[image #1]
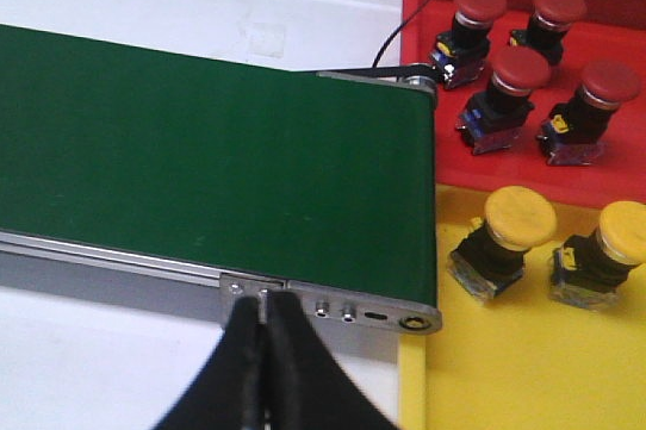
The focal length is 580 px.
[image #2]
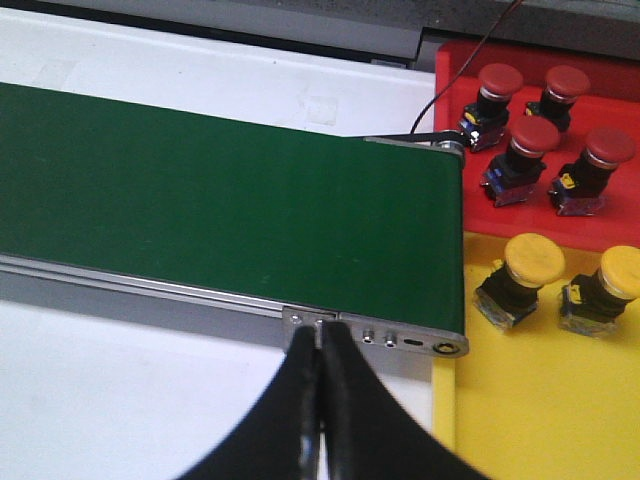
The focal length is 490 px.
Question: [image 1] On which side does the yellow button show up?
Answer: right

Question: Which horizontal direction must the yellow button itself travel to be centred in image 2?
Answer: left

